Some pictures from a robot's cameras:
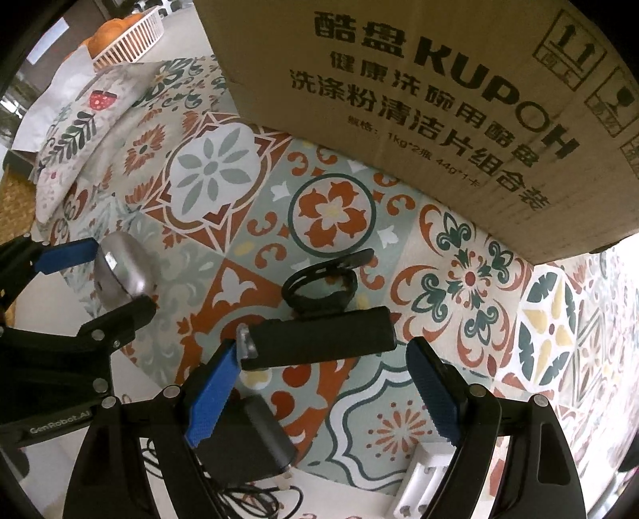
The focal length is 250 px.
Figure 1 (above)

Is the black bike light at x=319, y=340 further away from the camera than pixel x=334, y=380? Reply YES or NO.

NO

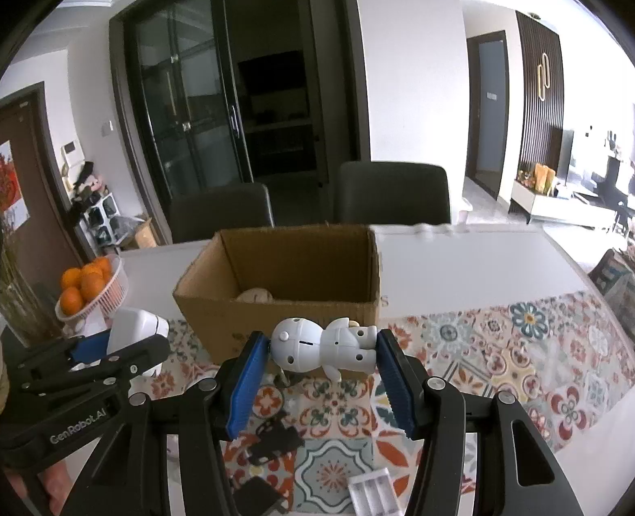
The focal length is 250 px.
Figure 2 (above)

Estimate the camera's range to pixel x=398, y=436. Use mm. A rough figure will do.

approx. 234 mm

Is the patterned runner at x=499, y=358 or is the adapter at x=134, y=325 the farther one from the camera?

the patterned runner

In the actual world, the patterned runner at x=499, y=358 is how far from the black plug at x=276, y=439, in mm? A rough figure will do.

approx. 340 mm

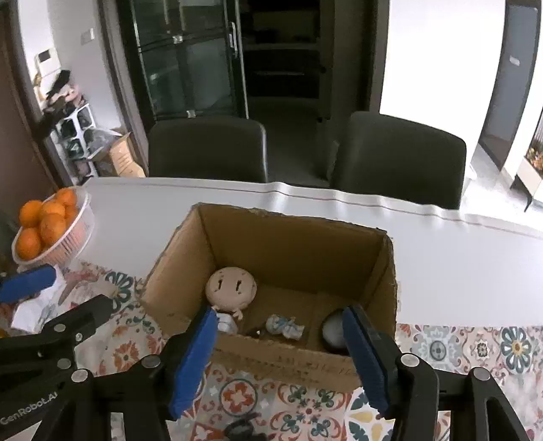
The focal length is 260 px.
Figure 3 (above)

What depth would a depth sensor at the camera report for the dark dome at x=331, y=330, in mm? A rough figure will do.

approx. 304 mm

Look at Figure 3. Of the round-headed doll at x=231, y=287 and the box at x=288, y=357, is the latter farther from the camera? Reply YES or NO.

NO

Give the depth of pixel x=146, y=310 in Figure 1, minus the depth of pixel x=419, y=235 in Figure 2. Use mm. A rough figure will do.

-467 mm

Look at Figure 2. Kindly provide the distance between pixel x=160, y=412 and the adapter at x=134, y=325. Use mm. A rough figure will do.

approx. 95 mm

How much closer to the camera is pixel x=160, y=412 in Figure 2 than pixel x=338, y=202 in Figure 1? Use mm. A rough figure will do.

82 mm

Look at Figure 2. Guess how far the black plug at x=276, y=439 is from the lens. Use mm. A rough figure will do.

approx. 227 mm

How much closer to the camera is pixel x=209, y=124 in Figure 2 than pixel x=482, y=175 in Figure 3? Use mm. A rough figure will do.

649 mm

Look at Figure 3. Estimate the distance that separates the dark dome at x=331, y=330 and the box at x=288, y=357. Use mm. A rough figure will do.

approx. 126 mm

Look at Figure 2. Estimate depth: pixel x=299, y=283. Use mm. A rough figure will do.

approx. 399 mm

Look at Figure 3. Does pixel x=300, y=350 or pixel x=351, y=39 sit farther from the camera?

pixel x=351, y=39

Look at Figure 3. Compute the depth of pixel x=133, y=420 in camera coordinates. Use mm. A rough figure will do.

approx. 44 mm

